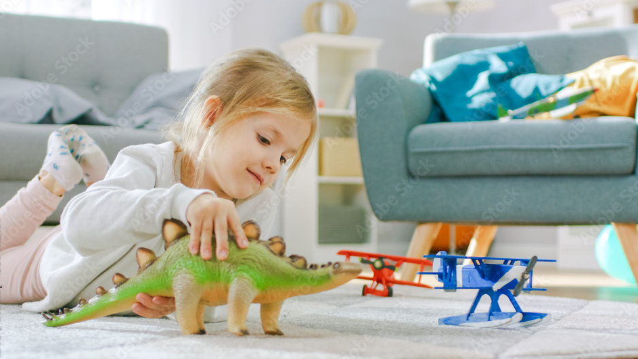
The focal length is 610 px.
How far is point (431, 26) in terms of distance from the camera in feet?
12.2

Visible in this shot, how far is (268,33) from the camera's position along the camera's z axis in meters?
3.24

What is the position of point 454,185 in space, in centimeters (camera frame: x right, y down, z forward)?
(37, 2, 168)

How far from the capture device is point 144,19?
2918mm

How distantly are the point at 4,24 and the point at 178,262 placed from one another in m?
2.00

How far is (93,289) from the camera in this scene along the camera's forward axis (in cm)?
101

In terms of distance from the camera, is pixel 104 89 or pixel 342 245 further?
pixel 342 245

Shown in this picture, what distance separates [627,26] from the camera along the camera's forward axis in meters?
2.09

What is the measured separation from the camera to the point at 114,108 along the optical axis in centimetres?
238

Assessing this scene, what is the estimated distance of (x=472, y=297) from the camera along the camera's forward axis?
135 centimetres

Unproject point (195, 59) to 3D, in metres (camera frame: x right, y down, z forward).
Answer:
(-0.62, -0.61, 3.07)

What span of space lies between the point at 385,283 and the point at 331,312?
11.6 inches

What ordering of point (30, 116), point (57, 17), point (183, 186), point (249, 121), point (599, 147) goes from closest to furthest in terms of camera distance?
point (183, 186)
point (249, 121)
point (599, 147)
point (30, 116)
point (57, 17)

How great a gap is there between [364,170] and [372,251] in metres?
1.24

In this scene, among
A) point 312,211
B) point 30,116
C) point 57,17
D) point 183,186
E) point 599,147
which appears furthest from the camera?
point 312,211

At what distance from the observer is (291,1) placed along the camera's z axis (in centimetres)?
333

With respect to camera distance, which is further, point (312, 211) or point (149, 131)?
point (312, 211)

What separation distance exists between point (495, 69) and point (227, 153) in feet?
4.31

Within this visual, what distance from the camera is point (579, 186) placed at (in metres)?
1.59

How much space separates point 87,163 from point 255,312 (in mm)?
512

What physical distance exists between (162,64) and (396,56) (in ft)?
5.22

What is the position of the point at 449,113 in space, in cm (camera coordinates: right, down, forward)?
(41, -21, 192)

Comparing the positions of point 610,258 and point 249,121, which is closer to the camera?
point 249,121
